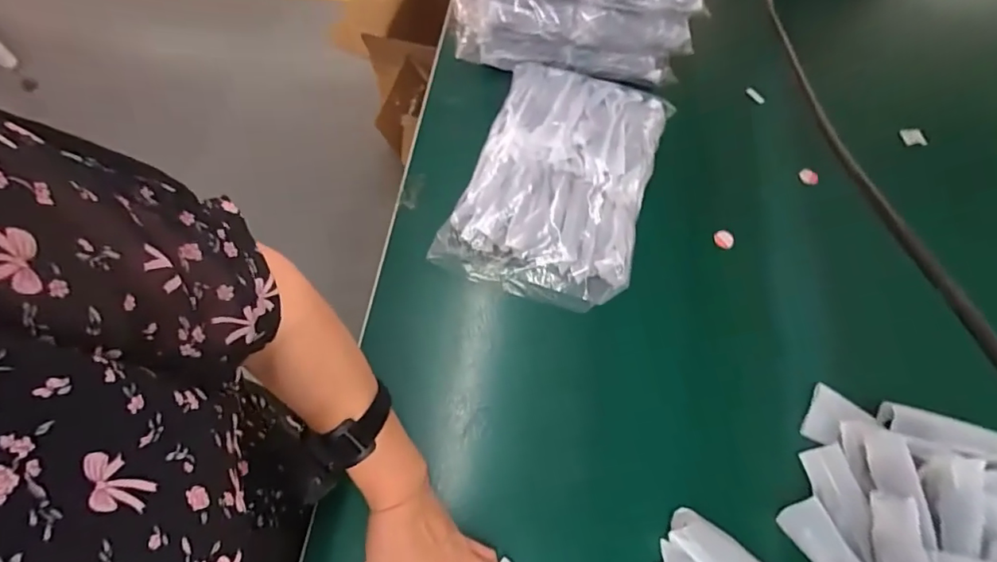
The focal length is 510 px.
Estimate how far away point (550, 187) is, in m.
0.588
